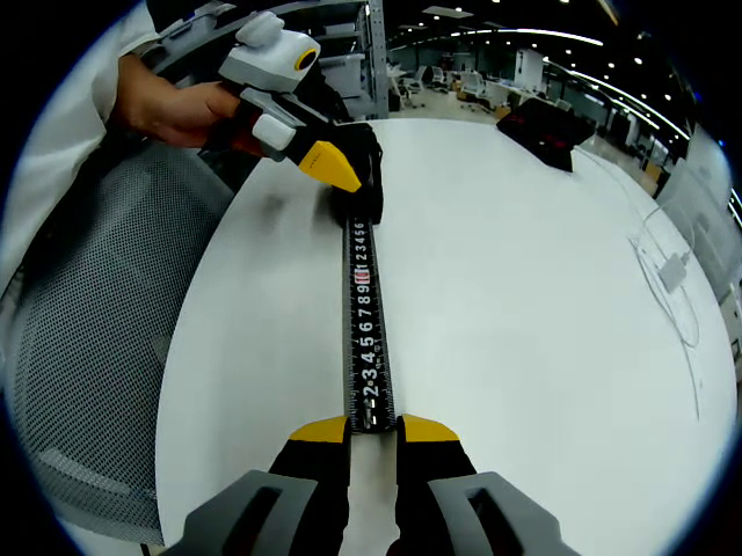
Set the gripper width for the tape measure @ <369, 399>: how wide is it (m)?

Approximately 0.023 meters.

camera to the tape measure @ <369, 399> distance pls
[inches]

Approximately 4.5 inches.

